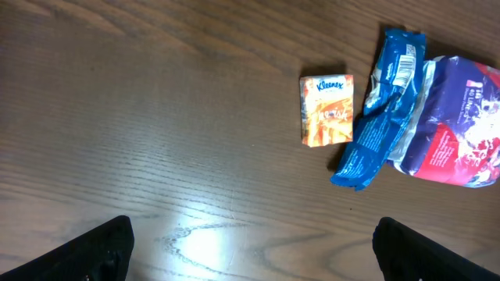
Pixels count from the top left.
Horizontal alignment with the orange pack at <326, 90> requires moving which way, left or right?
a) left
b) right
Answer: b
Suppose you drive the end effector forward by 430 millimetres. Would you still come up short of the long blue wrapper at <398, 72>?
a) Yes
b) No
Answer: b
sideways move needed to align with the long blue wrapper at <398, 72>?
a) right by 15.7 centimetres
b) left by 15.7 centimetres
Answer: a
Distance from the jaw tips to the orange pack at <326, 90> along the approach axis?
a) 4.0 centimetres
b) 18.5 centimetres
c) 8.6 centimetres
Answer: b
